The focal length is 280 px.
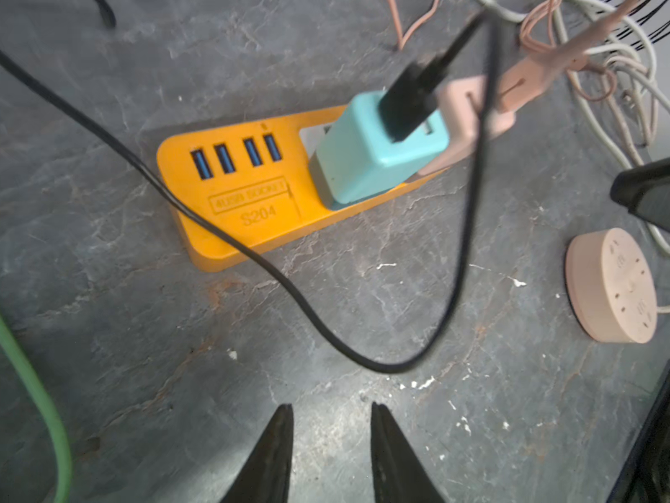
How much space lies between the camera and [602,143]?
362 mm

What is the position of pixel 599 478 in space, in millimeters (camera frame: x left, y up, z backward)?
(-227, -181, -238)

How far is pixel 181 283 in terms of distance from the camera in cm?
12.8

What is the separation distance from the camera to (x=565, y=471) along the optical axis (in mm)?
220

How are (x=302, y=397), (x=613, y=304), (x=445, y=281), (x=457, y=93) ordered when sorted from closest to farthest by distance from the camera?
(x=457, y=93)
(x=302, y=397)
(x=445, y=281)
(x=613, y=304)

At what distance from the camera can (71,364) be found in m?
0.106

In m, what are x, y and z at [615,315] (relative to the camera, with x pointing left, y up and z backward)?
(-0.240, -0.051, -0.241)

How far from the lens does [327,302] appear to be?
0.158 meters

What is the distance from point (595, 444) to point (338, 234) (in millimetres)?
290

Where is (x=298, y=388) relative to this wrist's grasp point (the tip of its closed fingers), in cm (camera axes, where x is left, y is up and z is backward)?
(1.7, -1.3, -4.9)

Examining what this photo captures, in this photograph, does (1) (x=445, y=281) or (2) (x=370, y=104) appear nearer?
(2) (x=370, y=104)

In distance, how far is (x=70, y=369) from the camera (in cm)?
10.6

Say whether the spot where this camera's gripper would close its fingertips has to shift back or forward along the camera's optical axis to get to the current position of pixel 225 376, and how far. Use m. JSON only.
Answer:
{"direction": "forward", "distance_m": 0.035}

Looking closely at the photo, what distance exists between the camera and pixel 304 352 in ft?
0.480

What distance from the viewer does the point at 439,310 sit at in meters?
0.193

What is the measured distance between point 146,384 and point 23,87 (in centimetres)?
12.5

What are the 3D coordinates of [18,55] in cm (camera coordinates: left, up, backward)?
(13.2, 7.6, -11.7)

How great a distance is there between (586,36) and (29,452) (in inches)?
9.37

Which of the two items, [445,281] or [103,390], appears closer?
[103,390]

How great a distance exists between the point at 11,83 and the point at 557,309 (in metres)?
0.380

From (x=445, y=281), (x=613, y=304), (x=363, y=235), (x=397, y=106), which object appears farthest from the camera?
(x=613, y=304)

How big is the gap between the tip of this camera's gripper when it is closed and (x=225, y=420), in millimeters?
61

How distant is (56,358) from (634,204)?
0.907 ft

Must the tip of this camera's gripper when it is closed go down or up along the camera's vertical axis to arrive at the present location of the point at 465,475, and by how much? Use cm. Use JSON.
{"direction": "down", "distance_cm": 8.1}

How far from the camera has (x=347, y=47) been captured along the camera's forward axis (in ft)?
0.654

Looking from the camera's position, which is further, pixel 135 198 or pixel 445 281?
pixel 445 281

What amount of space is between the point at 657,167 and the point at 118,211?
273 millimetres
